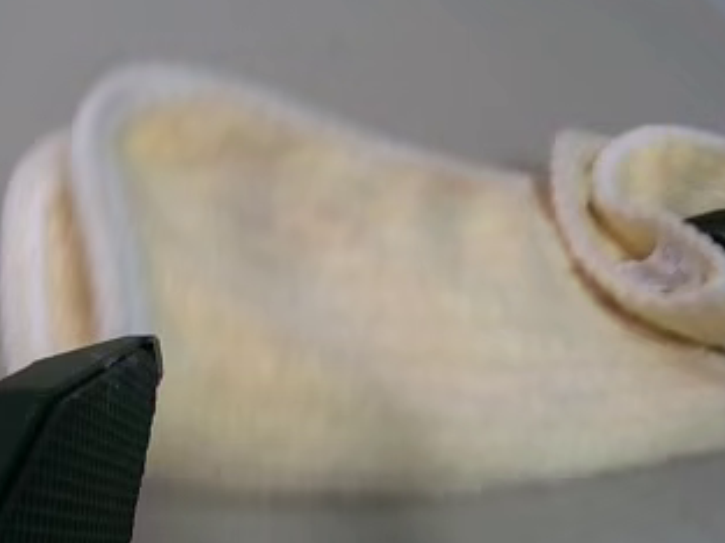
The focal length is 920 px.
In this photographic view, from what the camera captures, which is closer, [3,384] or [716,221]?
[3,384]

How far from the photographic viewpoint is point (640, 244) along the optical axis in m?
0.314

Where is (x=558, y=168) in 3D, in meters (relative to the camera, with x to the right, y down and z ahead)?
(0.070, -0.037, 0.329)

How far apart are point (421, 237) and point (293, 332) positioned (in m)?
0.072

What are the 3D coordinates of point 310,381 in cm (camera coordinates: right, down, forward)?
(-1.1, 2.4, 19.9)

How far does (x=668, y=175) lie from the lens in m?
0.352

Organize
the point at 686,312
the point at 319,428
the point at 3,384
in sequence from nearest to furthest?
the point at 3,384, the point at 319,428, the point at 686,312

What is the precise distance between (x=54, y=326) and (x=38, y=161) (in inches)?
1.92

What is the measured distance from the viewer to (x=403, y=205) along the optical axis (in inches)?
10.70

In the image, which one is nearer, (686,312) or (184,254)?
(184,254)

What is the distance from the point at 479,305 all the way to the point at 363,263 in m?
0.037

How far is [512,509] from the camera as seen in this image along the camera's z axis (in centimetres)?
21.9

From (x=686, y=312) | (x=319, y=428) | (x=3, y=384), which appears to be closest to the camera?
(x=3, y=384)

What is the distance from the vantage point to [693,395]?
0.920 feet

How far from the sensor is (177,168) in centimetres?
22.9

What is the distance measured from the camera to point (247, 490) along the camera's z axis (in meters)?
0.177

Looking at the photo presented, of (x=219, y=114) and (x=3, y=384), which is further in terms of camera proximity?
(x=219, y=114)

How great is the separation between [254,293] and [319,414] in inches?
1.33

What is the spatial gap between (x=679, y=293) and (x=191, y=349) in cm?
17.4

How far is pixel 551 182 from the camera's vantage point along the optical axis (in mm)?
327

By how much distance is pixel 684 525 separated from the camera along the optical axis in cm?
25.2

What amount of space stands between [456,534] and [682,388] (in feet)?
0.373

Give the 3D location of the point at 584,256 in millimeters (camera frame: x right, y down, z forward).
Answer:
(73, -5, 301)
